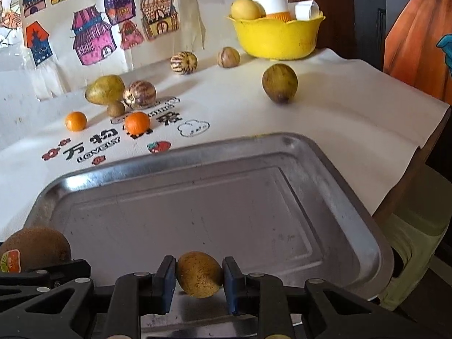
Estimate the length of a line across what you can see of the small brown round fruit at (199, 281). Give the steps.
Actual size: about 2.5 cm
Edges: (199, 251), (199, 298)
Apparent size = 298 - 251 = 47 px
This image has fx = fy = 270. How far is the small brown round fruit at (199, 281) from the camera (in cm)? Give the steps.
Distance = focal length * actual size / apparent size = 270 * 2.5 / 47 = 14.4 cm
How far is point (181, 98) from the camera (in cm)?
42.1
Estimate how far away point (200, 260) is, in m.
0.135
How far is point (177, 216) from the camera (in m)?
0.235
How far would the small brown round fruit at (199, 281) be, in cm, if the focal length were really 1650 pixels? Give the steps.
Distance = focal length * actual size / apparent size = 1650 * 2.5 / 47 = 87.8 cm
